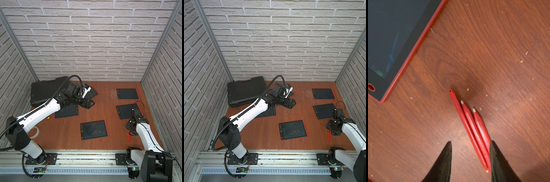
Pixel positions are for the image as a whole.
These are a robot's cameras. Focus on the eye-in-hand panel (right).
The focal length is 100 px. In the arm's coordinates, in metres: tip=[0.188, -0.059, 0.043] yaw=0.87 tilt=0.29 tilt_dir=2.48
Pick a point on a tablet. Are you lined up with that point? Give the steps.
Tablet: pixel (370, 39)
Where the gripper would land: (473, 129)
Error right in the picture: about -0.117 m
Error up in the picture: about 0.098 m
Picture right, in the arm's axes = (cos(yaw), sin(yaw)) = (cos(0.87), sin(0.87)) = (0.645, 0.764)
Picture up, in the arm's axes = (-sin(yaw), cos(yaw)) = (-0.764, 0.645)
Move = error right * picture right + error up * picture up = -0.117 * (0.645, 0.764) + 0.098 * (-0.764, 0.645) = (-0.150, -0.026) m
New position = tip + move = (0.188, -0.059) + (-0.150, -0.026) = (0.038, -0.085) m
Length of the move = sqrt((-0.150)^2 + (-0.026)^2) = 0.152 m
Lined up (within 0.02 m)? 0.152 >= 0.02, so no
